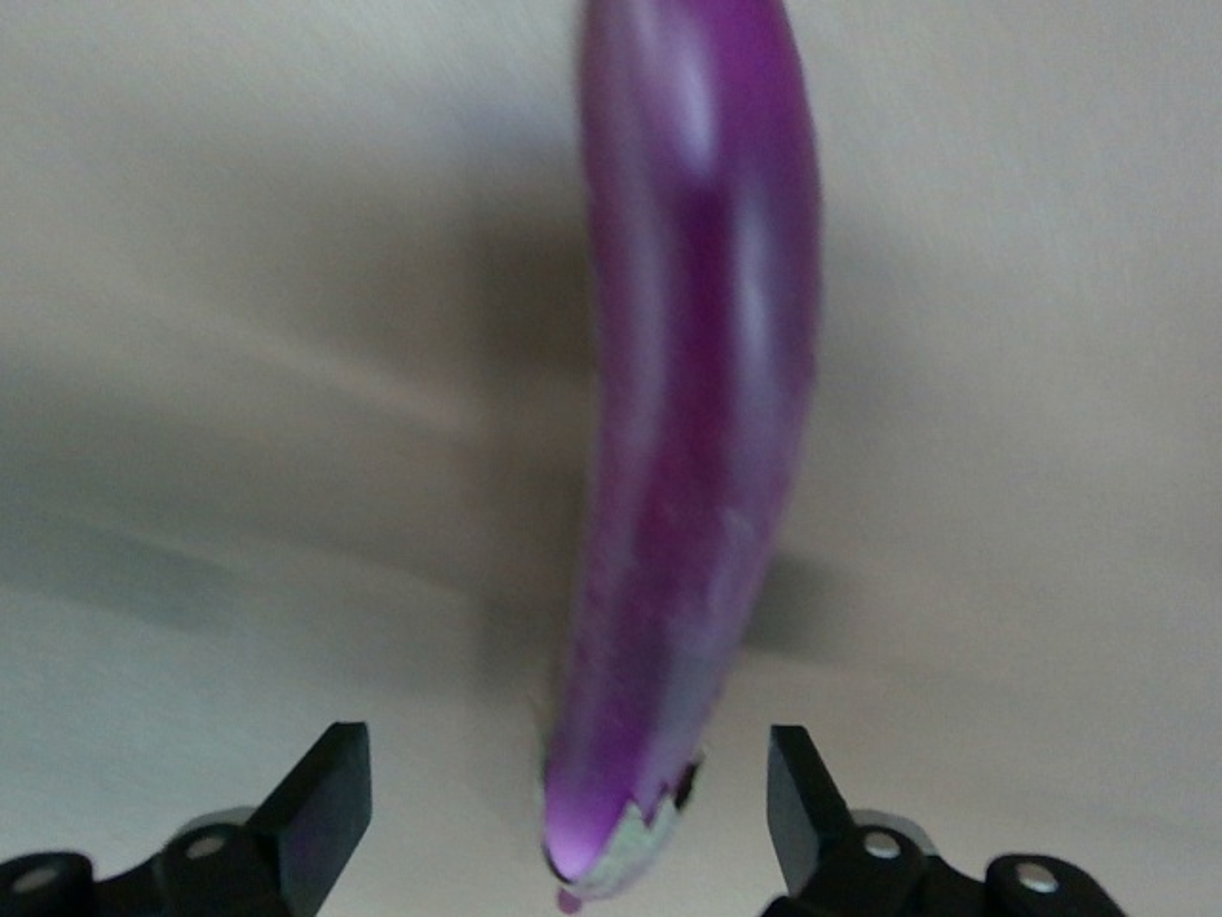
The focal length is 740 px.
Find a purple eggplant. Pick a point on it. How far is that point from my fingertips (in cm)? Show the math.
Where the fingertips would meet: pixel (570, 746), depth ≈ 16.4 cm
Purple eggplant: pixel (697, 134), depth ≈ 11.6 cm
Ahead = object depth - fingertip depth = 11.6 - 16.4 = -4.8 cm
Right of the fingertips ≈ 2.3 cm
Down from the fingertips ≈ -11.5 cm
Total distance = sqrt(ahead^2 + right^2 + down^2) = sqrt((-4.8)^2 + 2.3^2 + (-11.5)^2) = 12.7 cm
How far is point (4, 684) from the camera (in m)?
0.184
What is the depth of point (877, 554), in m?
0.194
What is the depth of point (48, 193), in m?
0.135
